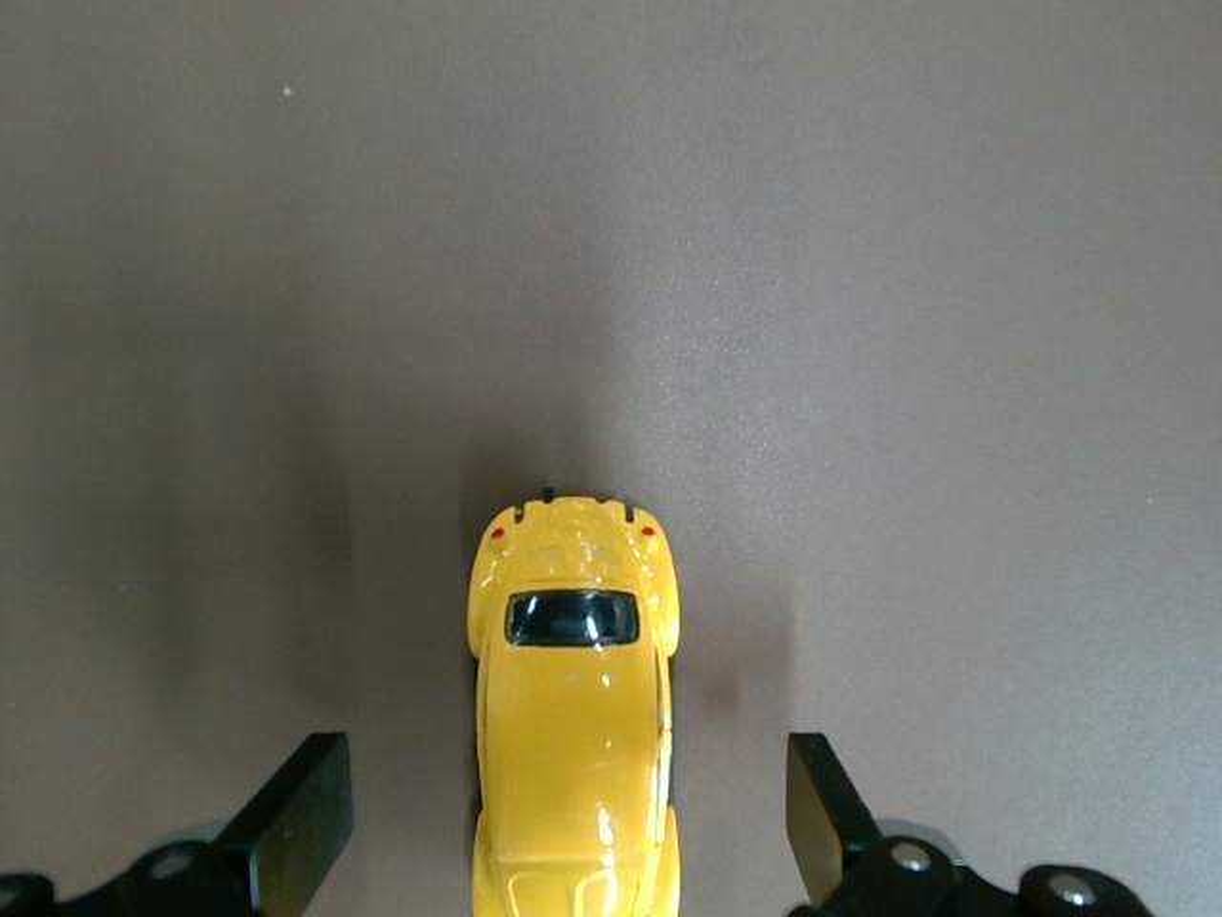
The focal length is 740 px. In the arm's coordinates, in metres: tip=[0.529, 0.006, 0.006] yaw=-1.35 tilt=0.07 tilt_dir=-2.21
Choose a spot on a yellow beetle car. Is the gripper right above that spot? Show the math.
Yellow beetle car: at (575, 587)
Spot straight below the gripper: (570, 746)
Error right in the picture ≈ 0.002 m
Error up in the picture ≈ 0.041 m
Picture right, in the arm's axes = (cos(yaw), sin(yaw)) = (cos(-1.35), sin(-1.35)) = (0.219, -0.976)
Picture up, in the arm's axes = (-sin(yaw), cos(yaw)) = (0.976, 0.219)
Move = error right × picture right + error up × picture up = 0.002 × (0.219, -0.976) + 0.041 × (0.976, 0.219) = (0.040, 0.007) m
New position = tip + move = (0.529, 0.006) + (0.040, 0.007) = (0.569, 0.013) m
Length of the move = √(0.040² + 0.007²) = 0.041 m
Lined up (within 0.02 m)? 0.041 ≥ 0.02, so no
